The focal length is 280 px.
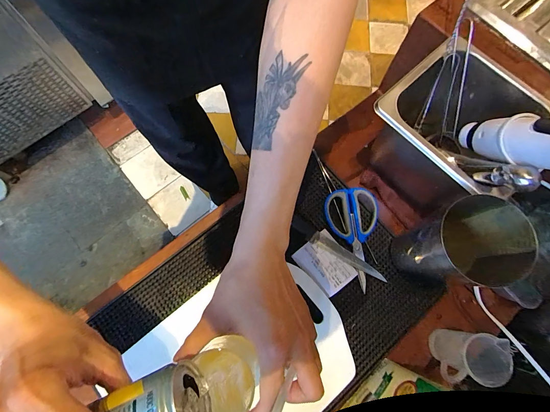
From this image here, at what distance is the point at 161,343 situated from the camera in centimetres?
36.9

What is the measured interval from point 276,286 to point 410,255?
25.5 centimetres

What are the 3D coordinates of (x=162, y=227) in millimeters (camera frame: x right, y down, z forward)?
(-450, 85, 1130)

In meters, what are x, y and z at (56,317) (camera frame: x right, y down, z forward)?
(-0.185, 0.095, 0.241)

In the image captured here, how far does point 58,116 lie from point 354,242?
1.229 meters

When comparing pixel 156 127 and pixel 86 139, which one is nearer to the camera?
pixel 156 127

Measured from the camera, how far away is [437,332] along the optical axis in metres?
0.388

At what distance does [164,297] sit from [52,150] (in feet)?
3.978

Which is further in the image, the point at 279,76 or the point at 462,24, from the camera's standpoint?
the point at 462,24

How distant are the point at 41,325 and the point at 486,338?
454mm

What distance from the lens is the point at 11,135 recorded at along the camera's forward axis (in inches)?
40.21

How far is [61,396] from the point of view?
18.4 cm

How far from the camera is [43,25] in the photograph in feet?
2.716

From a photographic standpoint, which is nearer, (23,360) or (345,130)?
(23,360)

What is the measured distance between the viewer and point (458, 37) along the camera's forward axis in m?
0.336

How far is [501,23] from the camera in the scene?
353mm

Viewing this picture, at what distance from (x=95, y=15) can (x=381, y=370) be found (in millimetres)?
621

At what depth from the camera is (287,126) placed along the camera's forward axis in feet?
0.771

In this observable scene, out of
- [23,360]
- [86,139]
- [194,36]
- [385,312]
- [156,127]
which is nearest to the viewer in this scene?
[23,360]

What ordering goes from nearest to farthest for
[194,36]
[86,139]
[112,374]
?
[112,374] → [194,36] → [86,139]

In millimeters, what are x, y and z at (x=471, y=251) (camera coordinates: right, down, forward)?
(232, 54, 335)

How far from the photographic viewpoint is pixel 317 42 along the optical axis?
218 millimetres

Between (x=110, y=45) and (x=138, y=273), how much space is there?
0.357 metres
